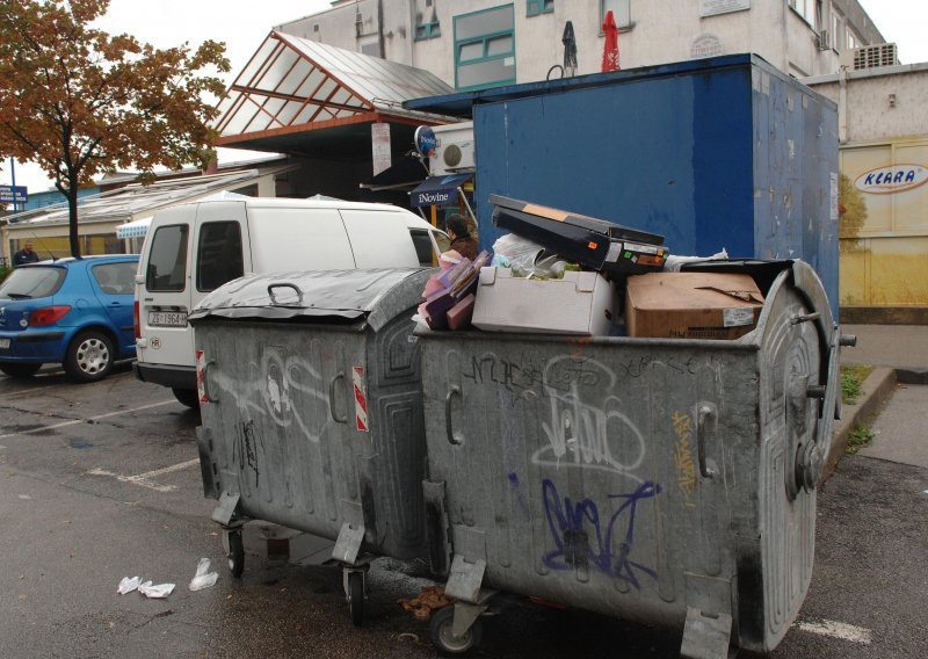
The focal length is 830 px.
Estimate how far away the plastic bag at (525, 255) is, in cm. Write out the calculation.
Opposite edges: (492, 246), (564, 272)
Actual size ≈ 31.7 cm
Size in pixels = √((564 − 492)² + (272 − 246)²) = 77 px
Distance = focal length × actual size ÷ size in pixels = 830 × 31.7 ÷ 77 = 341.7 cm
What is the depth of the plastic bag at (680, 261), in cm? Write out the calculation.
Opposite edges: (664, 264), (728, 256)
Actual size ≈ 28.2 cm
Size in pixels = √((728 − 664)² + (264 − 256)²) = 64 px
Distance = focal length × actual size ÷ size in pixels = 830 × 28.2 ÷ 64 = 365.7 cm
